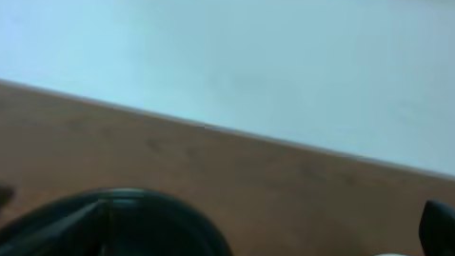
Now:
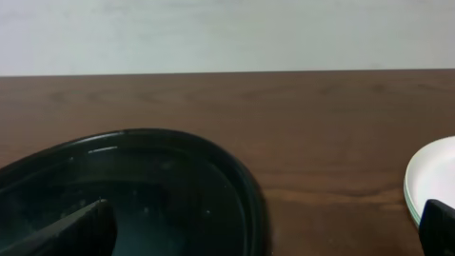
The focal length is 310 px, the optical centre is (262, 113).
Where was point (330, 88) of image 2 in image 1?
[309, 171]
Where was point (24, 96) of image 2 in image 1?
[42, 118]
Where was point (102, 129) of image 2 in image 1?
[112, 177]
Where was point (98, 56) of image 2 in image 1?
[114, 91]
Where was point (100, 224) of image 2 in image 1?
on the gripper
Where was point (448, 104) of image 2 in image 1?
[399, 211]
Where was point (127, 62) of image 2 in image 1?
[139, 101]
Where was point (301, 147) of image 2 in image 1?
[274, 233]
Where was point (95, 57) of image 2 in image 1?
[111, 91]
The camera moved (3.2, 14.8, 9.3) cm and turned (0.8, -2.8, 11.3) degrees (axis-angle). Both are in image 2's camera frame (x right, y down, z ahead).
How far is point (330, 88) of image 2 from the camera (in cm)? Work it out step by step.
Match in image 1: (309, 171)
Lens distortion: small
With the camera's turn undone = (309, 171) rotated by (-0.8, 2.8, -11.3) degrees = (336, 164)
Parallax in y = 164 - 88 = 76 px
Pixels from centre = 164 - 113 = 51 px
Depth = (focal length · move down - pixels from centre · move ahead) / parallax = (310 · 14.8 - 51 · 9.3) / 76 = (4588 - 474.3) / 76 = 4113.7 / 76 = 54.1 cm
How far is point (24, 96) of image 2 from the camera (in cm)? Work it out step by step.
Match in image 1: (42, 118)
Lens distortion: small
With the camera's turn undone = (42, 118) rotated by (-0.8, 2.8, -11.3) degrees = (69, 162)
Parallax in y = 162 - 96 = 66 px
Pixels from centre = 162 - 113 = 49 px
Depth = (focal length · move down - pixels from centre · move ahead) / parallax = (310 · 14.8 - 49 · 9.3) / 66 = (4588 - 455.7) / 66 = 4132.3 / 66 = 62.6 cm
